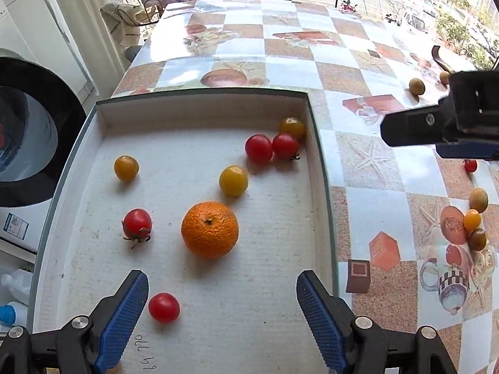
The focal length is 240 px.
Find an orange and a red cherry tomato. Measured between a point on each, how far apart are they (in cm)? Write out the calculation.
Orange: at (209, 228), depth ≈ 14.5 cm
Red cherry tomato: at (163, 306), depth ≈ 14.0 cm
Gap across the image ≈ 5.7 cm
Depth gap = 14.5 - 14.0 = 0.5 cm
Straight-line distance = sqrt(gap across the image^2 + depth gap^2) = sqrt(5.7^2 + 0.5^2) = 5.7 cm
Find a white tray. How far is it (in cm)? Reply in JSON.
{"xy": [244, 370], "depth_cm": 13.4}
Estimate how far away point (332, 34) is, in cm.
29.8
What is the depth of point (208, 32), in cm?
31.4
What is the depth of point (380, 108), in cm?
22.1
